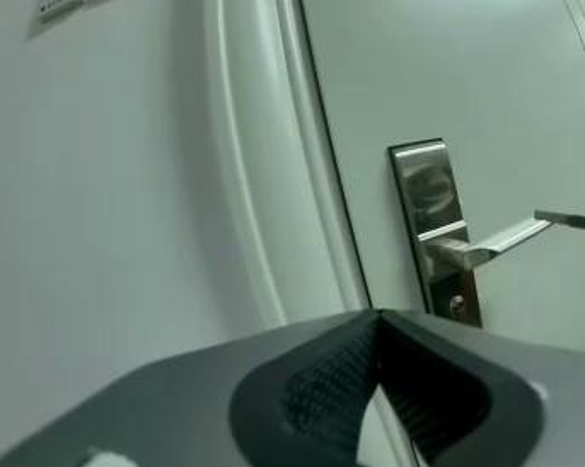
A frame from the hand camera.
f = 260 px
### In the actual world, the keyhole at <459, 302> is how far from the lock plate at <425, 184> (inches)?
Around 5.6 inches.

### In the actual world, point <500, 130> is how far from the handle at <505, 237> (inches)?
Around 6.1 inches.

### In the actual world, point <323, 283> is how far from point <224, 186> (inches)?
Around 5.2 inches.

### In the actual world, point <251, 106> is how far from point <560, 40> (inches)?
Around 20.8 inches.

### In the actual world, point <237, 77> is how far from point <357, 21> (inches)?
Around 5.9 inches.

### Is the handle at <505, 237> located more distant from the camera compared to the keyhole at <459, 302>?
No.

